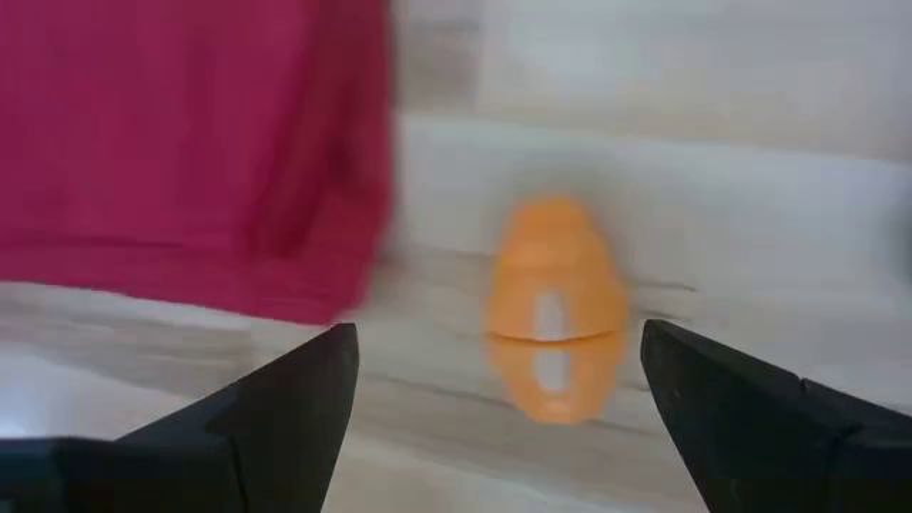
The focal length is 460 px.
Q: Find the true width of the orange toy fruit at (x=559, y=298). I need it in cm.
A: About 4 centimeters.
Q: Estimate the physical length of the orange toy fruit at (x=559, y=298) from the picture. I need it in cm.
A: Looks like 7 centimeters.
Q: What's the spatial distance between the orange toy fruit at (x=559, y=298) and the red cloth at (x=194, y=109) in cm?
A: About 14 centimeters apart.
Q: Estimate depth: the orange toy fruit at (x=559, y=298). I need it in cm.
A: Its depth is about 13 centimeters.
